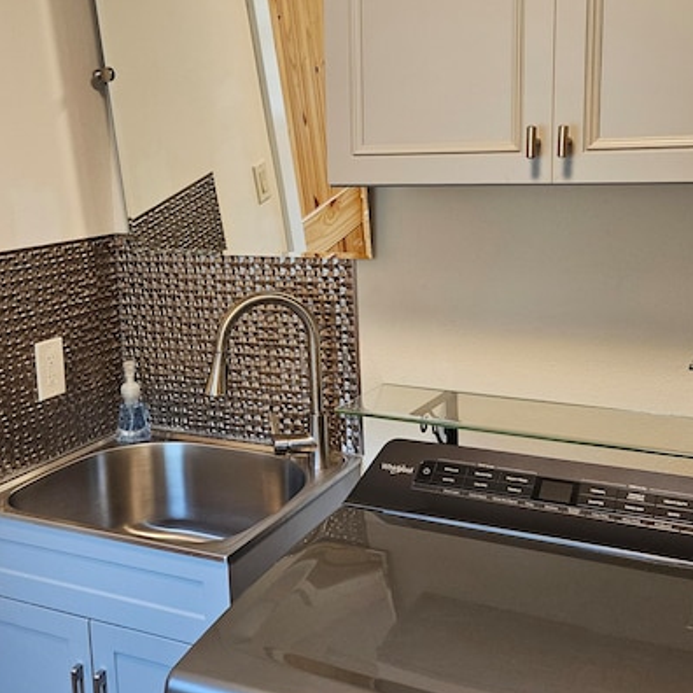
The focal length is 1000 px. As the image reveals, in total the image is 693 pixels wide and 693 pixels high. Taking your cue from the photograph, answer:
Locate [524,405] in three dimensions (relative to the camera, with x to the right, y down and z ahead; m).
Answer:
(0.31, 0.10, 1.79)

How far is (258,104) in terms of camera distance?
199 centimetres

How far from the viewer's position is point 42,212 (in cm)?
201

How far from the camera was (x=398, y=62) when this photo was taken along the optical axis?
1562 millimetres

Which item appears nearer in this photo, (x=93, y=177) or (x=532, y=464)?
(x=532, y=464)

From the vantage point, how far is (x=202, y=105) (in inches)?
80.4

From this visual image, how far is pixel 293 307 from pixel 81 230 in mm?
522

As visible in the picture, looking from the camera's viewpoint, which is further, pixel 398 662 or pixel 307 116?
pixel 307 116

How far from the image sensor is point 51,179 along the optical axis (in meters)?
2.02

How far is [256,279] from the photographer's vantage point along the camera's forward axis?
2.09 meters

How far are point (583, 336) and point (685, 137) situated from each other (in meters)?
0.50

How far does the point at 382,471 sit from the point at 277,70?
0.82 metres

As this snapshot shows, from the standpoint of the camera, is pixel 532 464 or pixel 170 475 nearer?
pixel 532 464

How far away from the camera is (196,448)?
2.17 metres

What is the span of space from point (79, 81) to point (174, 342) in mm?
606

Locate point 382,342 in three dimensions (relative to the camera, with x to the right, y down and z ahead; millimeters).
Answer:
(70, -10, 2006)

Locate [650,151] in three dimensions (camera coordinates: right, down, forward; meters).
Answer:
(0.43, -0.28, 1.44)

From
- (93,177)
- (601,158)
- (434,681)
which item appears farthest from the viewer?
(93,177)

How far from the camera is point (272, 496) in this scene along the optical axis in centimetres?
210

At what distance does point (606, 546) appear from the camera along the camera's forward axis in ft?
4.91

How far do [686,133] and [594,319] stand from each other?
1.58ft

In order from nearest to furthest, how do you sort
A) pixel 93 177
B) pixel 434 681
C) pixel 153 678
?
1. pixel 434 681
2. pixel 153 678
3. pixel 93 177

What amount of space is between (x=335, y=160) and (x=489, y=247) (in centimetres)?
39
